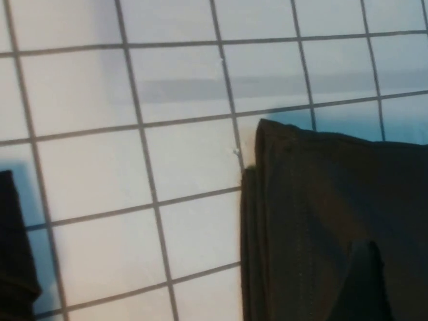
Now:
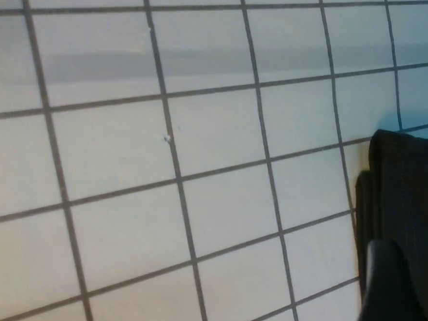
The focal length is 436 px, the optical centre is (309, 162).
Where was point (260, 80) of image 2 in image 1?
[314, 101]
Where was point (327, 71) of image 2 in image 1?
[374, 93]
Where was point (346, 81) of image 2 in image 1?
[391, 102]
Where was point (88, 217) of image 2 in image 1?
[174, 217]
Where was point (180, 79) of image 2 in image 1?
[246, 101]
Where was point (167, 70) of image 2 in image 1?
[236, 93]
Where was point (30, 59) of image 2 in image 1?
[129, 85]
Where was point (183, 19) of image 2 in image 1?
[250, 50]
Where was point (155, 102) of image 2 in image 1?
[226, 121]
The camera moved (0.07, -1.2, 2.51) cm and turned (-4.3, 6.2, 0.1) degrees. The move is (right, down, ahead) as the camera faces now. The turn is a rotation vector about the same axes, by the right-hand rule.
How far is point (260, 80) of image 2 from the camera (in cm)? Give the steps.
Match in image 1: (314, 101)
Lens distortion: small
Corrected for the turn = (314, 101) rotated by (4.3, -6.2, -0.1) degrees = (266, 67)
Disparity in y = 67 - 80 = -13 px
Pixels from centre = 67 - 162 = -95 px
Depth = (focal length · move down - pixels from centre · move ahead) / disparity = (436 · (-1.2) - (-95) · 2.51) / (-13) = (-523.2 - (-238.45)) / (-13) = -284.75 / (-13) = 21.9 cm
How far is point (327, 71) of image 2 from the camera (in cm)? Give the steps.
Match in image 1: (374, 93)
Lens distortion: small
Corrected for the turn = (374, 93) rotated by (4.3, -6.2, -0.1) degrees = (327, 60)
Disparity in y = 60 - 71 = -11 px
Pixels from centre = 60 - 162 = -102 px
Depth = (focal length · move down - pixels from centre · move ahead) / disparity = (436 · (-1.2) - (-102) · 2.51) / (-11) = (-523.2 - (-256.02)) / (-11) = -267.18 / (-11) = 24.3 cm
